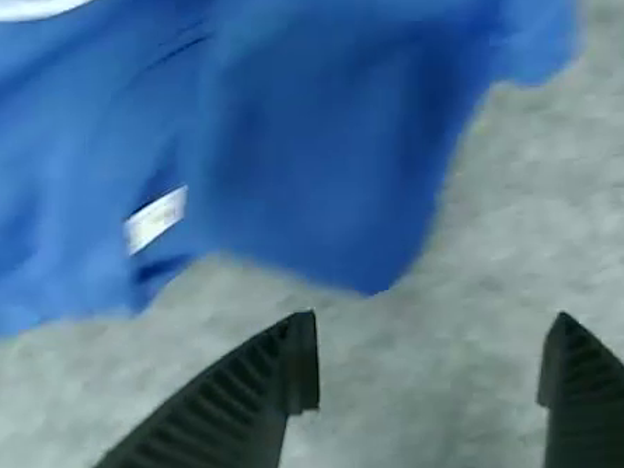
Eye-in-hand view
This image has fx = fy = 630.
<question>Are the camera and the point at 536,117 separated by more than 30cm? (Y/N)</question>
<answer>N</answer>
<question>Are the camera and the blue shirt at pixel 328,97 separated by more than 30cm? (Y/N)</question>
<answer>N</answer>
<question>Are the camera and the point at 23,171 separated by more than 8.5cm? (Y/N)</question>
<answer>Y</answer>
